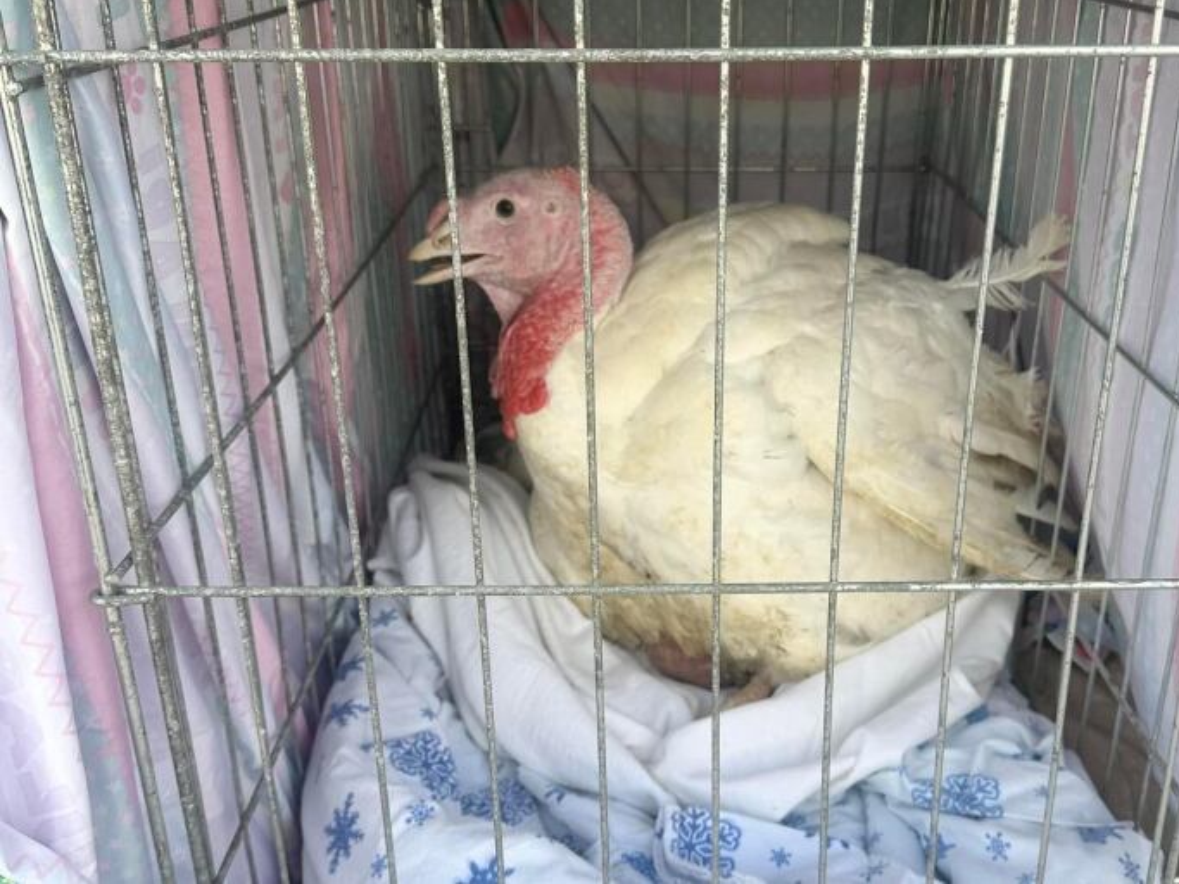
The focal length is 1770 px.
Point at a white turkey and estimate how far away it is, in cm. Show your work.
Position in the image: (756, 416)
Edges: (409, 256), (1057, 567)
Size in pixels = √((1057 − 409)² + (567 − 256)²) = 719 px
True size ≈ 49.6 cm
Depth = focal length × true size / size in pixels = 1770 × 49.6 / 719 = 122.1 cm
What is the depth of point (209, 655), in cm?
102.5
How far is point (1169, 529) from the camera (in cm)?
110.8
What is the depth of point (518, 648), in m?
1.23
